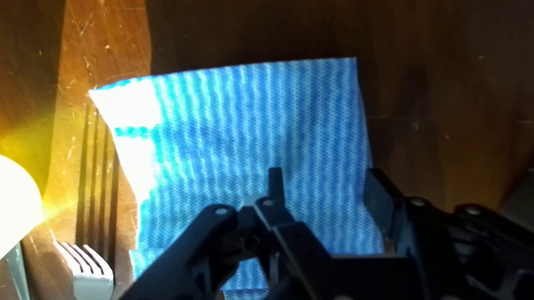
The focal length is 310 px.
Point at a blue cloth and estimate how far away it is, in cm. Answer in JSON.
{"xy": [250, 125], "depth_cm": 16.4}
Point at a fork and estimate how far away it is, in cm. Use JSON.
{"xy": [93, 275], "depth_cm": 20.8}
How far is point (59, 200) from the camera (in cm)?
19.2
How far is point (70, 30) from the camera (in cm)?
16.2
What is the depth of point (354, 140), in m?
0.167
